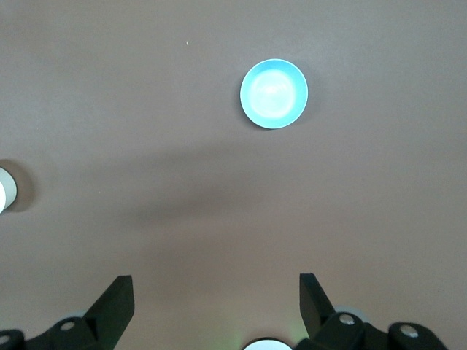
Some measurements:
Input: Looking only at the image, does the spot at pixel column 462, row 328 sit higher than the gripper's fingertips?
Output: No.
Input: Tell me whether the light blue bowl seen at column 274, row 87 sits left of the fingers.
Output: No.
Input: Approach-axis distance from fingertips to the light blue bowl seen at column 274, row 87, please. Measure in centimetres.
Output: 38.8 centimetres.
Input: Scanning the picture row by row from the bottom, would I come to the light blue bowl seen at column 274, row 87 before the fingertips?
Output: No.
